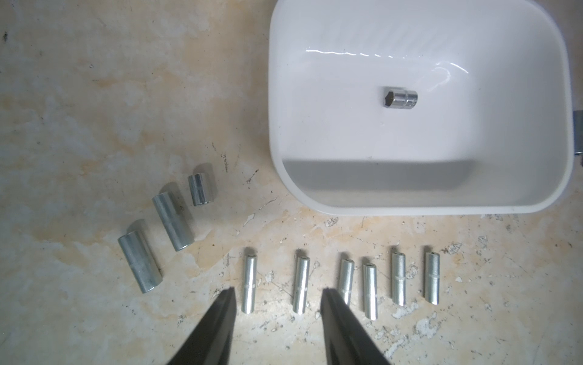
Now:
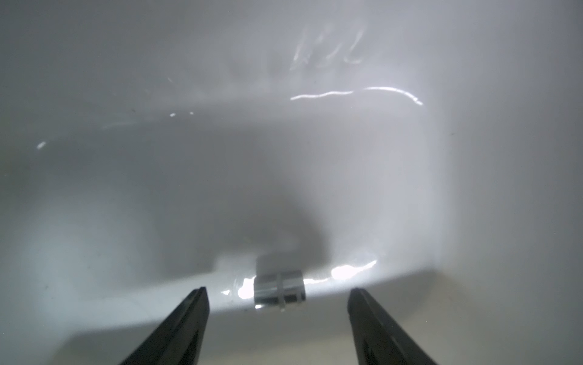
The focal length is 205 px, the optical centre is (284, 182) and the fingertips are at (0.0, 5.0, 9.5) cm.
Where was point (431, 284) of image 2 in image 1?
[471, 167]
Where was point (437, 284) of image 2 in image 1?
[474, 167]
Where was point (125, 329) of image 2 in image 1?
[314, 161]
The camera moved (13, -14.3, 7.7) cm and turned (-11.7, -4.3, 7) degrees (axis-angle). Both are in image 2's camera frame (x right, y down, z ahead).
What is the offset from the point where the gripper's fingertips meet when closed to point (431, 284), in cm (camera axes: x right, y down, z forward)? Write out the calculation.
Same point in image 1: (471, 167)
Lens distortion: small
Corrected for the turn = (471, 167) rotated by (11.7, 4.3, -7) degrees = (506, 94)
Parallax in y = 94 - 284 = -190 px
Pixels from centre = 94 - 182 = -88 px
Depth = (focal length * move down - pixels from centre * move ahead) / parallax = (205 * (-14.3) - (-88) * 7.7) / (-190) = (-2931.5 - (-677.6)) / (-190) = -2253.9 / (-190) = 11.9 cm
Right of the camera: about 8.6 cm
Down from the camera: about 5.5 cm
From the fingertips = (right, down, depth) - fingertips = (8.6, 5.5, 11.9) - (0.0, 5.0, 9.5) = (8.6, 0.5, 2.4) cm
Would the fingertips close on that exact spot? no
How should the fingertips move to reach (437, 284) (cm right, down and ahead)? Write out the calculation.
Same point in image 1: (474, 167)
Lens distortion: small
Corrected for the turn = (474, 167) rotated by (11.7, 4.3, -7) degrees = (509, 93)
Parallax in y = 93 - 284 = -191 px
Pixels from centre = 93 - 182 = -89 px
Depth = (focal length * move down - pixels from centre * move ahead) / parallax = (205 * (-14.3) - (-89) * 7.7) / (-191) = (-2931.5 - (-685.3)) / (-191) = -2246.2 / (-191) = 11.8 cm
Right of the camera: about 8.9 cm
Down from the camera: about 5.4 cm
From the fingertips = (right, down, depth) - fingertips = (8.9, 5.4, 11.8) - (0.0, 5.0, 9.5) = (8.9, 0.4, 2.3) cm
Would the fingertips close on that exact spot? no
